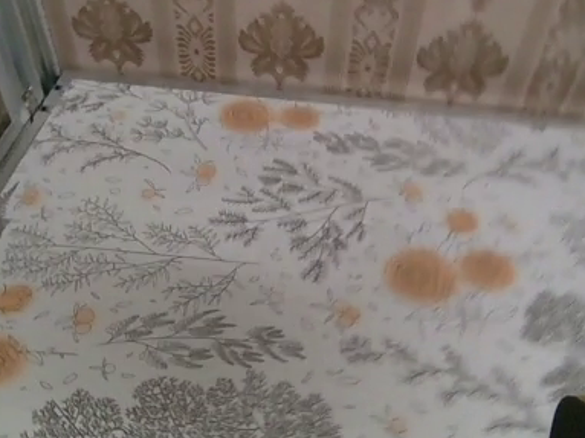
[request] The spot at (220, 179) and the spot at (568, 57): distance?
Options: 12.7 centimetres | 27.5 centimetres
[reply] 27.5 centimetres
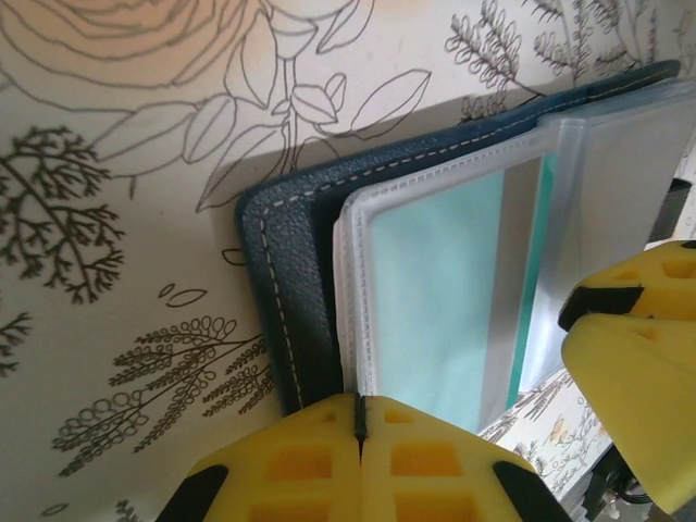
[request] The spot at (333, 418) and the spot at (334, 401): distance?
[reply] 0.6 centimetres.
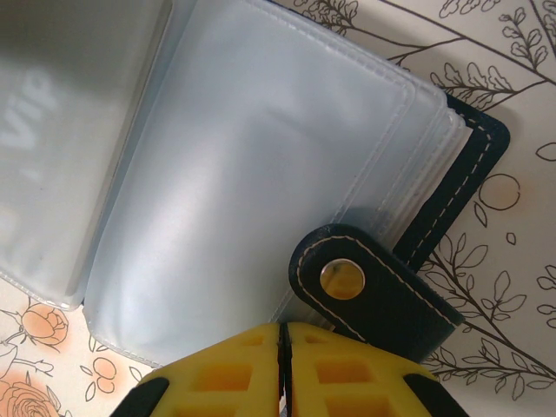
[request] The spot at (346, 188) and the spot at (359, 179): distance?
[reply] 0.3 centimetres.
